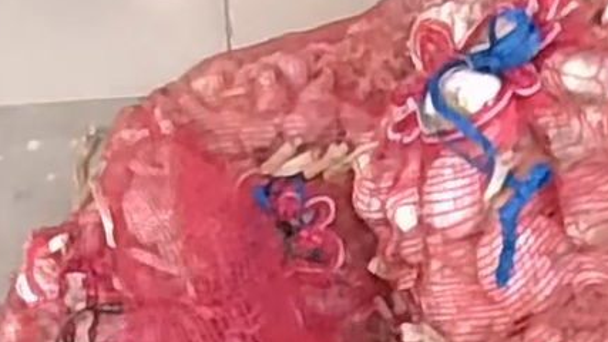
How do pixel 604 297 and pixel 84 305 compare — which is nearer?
pixel 604 297

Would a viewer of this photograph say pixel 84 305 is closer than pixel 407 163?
No

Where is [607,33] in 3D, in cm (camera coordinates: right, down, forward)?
(16.8, -7.6, 58.8)

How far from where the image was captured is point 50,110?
2.834 feet

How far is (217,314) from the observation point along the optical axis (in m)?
0.697

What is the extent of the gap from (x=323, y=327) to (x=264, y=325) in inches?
1.83

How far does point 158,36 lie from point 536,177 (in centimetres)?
43.9

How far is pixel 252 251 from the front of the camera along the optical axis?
70.1 centimetres

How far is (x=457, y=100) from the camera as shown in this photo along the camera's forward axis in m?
0.611

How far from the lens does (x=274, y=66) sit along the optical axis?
83.8cm

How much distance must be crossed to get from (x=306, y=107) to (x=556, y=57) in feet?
0.885

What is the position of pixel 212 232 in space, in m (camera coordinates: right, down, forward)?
(-0.061, 0.042, 0.695)

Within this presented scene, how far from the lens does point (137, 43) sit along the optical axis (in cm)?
90.1

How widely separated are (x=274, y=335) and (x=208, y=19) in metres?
0.334

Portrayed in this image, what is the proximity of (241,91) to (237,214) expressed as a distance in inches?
6.40

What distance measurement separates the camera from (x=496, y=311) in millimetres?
597

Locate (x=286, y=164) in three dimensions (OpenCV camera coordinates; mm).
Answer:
(-13, -5, 778)

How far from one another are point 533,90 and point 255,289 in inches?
9.08

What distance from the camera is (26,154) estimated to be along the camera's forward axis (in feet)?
2.813

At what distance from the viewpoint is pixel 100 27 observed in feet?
2.995
